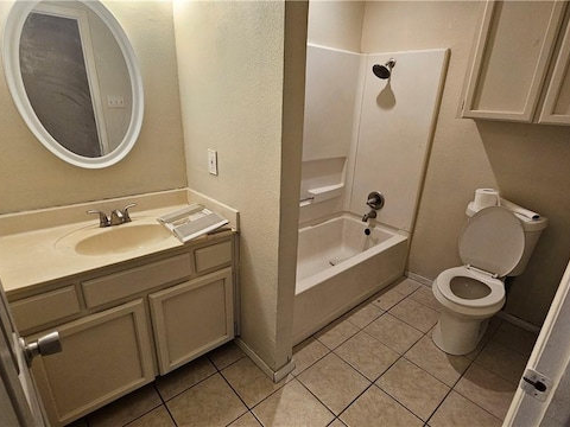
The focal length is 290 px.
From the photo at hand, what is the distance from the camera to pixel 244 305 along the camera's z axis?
168cm

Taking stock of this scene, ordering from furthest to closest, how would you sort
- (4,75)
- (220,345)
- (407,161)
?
(407,161) → (220,345) → (4,75)

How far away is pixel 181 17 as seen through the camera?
1.53 m

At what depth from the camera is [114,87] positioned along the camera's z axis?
1520mm

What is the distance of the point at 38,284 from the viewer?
1.05 meters

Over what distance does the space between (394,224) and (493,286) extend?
893 mm

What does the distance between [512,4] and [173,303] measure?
7.38 feet

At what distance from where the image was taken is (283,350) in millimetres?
1569

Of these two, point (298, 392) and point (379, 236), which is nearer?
point (298, 392)

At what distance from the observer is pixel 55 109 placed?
1.38 metres

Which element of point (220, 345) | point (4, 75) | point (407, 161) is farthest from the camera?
point (407, 161)

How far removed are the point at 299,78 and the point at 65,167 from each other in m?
1.21

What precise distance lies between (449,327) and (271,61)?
1.76 meters

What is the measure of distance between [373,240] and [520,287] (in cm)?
109

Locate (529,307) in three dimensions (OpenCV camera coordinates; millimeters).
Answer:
(1662, 641, 1955)

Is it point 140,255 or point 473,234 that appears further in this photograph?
point 473,234

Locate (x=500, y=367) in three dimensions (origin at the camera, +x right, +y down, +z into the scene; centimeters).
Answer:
(126, 90, 168)

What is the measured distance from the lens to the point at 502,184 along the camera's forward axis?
192cm

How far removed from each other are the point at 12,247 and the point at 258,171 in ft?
3.56

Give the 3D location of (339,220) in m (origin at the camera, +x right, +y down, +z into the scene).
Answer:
(0.52, 0.06, 2.79)

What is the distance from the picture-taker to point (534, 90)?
4.83ft

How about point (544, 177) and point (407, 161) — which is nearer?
point (544, 177)

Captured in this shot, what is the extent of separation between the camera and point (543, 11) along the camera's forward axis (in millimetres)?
1398
